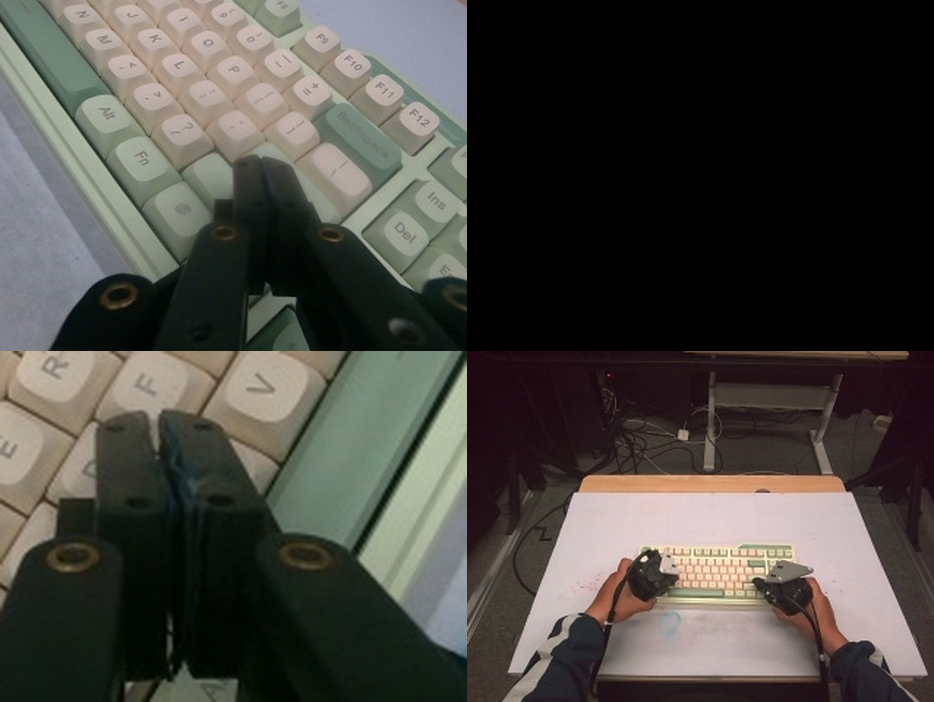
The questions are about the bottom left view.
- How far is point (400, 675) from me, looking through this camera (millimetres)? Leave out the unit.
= 65
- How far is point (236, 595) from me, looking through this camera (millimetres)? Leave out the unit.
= 93
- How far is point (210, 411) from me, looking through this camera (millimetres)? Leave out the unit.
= 146
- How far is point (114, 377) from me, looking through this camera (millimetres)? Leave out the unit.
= 151
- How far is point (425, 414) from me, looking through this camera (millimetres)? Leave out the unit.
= 148
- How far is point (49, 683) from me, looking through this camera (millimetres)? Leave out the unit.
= 58
